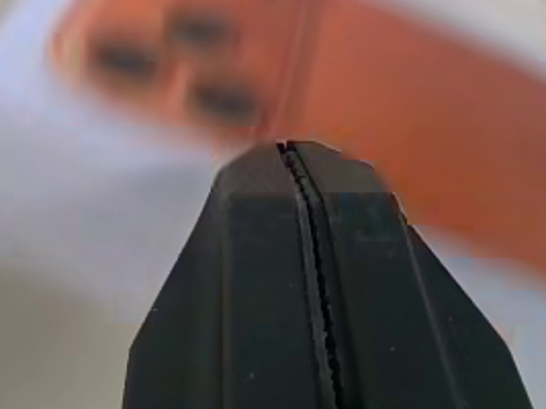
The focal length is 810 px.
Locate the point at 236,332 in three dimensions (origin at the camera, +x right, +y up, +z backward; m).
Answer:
(-0.003, -0.010, -0.063)

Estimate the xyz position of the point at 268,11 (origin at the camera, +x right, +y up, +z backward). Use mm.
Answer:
(-1, 38, -154)

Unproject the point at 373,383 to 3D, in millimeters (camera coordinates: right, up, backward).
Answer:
(7, -13, -61)

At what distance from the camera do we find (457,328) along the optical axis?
0.07 metres

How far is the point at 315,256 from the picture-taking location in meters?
0.07

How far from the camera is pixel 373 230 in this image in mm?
72

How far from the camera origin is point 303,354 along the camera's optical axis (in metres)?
0.06

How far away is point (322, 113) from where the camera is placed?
138 millimetres

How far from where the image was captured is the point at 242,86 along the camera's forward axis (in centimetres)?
13.4

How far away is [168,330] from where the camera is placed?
66 mm

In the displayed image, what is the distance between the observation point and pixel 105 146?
12.0cm

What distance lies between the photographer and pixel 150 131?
0.389 ft
